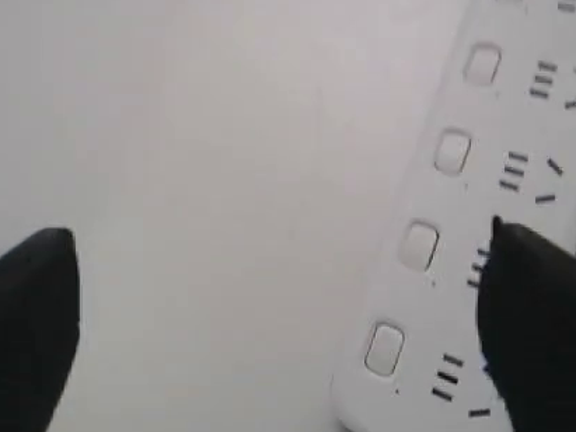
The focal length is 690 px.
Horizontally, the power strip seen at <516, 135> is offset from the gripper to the right.
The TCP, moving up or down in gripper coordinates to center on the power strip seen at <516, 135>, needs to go 0.03 meters down.
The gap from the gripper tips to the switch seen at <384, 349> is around 0.16 meters.
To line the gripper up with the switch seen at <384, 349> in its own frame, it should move 0.04 meters right and 0.10 meters down.
